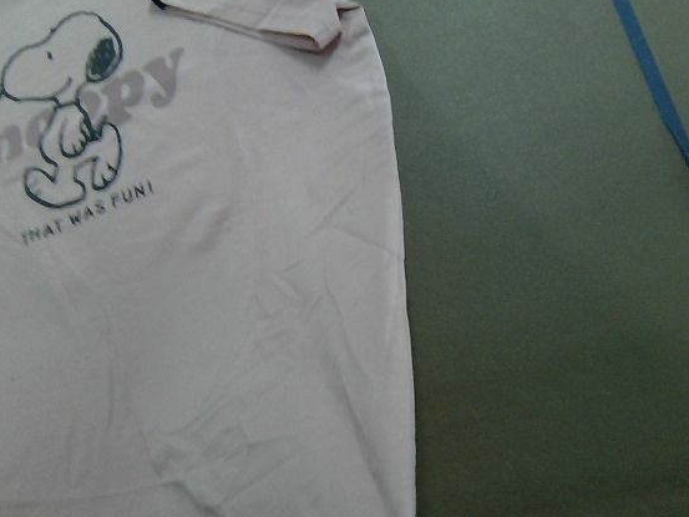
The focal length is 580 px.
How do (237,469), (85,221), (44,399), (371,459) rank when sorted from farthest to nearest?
1. (85,221)
2. (44,399)
3. (237,469)
4. (371,459)

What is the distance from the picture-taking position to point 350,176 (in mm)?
384

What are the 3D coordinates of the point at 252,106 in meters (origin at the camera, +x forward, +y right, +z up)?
(0.416, -0.066, 0.109)

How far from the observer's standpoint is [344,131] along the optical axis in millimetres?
400

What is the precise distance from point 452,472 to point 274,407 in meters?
0.110

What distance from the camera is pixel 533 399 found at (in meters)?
0.325

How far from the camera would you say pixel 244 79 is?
0.425m

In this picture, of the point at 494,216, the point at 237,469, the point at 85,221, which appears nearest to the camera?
the point at 237,469

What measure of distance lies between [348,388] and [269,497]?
75 millimetres

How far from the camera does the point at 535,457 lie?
12.47 inches

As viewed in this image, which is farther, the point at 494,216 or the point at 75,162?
the point at 75,162

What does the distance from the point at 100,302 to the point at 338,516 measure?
0.215 m

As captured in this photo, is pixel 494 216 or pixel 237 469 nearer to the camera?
pixel 237 469

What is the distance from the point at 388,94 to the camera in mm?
397

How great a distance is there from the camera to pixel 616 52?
0.370 meters

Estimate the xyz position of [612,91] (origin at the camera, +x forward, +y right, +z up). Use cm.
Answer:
(36.4, 17.1, 10.7)

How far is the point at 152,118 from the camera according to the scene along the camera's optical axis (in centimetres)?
42.6

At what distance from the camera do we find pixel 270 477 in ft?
1.086

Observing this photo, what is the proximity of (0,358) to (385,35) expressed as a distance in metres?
0.353

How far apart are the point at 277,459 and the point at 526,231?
7.97 inches

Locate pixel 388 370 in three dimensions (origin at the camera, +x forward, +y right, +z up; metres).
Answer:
(0.324, 0.025, -0.063)

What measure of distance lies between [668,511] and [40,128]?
1.605ft

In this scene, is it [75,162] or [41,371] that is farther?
[75,162]
